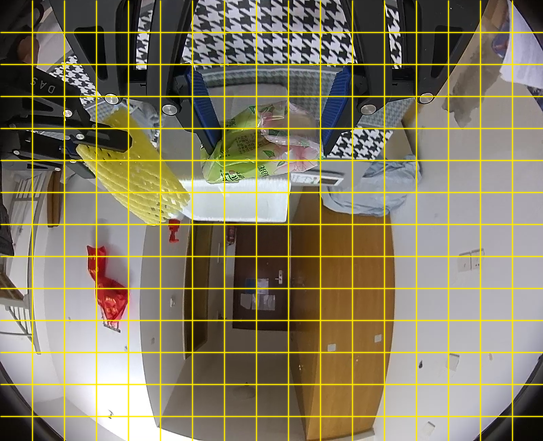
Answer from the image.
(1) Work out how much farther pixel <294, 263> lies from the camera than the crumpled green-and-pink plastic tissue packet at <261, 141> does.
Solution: approx. 298.0 centimetres
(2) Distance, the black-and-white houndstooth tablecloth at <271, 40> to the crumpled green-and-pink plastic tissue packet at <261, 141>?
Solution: approx. 19.3 centimetres
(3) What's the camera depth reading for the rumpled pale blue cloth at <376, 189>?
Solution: approx. 115.0 centimetres
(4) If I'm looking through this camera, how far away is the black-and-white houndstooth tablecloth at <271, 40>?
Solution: approx. 20.1 centimetres
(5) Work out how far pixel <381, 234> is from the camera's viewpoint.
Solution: approx. 141.3 centimetres
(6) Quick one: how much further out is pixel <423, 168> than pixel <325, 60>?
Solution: approx. 79.7 centimetres
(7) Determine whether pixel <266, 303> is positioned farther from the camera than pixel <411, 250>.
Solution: yes
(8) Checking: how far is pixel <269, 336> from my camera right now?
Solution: approx. 335.5 centimetres
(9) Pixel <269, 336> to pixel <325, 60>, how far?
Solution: approx. 410.9 centimetres
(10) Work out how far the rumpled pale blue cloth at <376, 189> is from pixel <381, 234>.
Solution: approx. 46.0 centimetres
